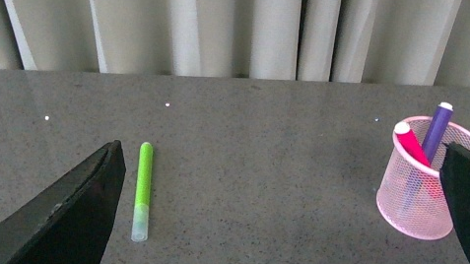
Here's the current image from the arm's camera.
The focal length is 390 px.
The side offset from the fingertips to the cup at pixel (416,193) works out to 16.0 cm to the right.
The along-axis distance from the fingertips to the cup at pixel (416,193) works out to 19.4 cm.
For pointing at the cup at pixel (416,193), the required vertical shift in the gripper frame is down.
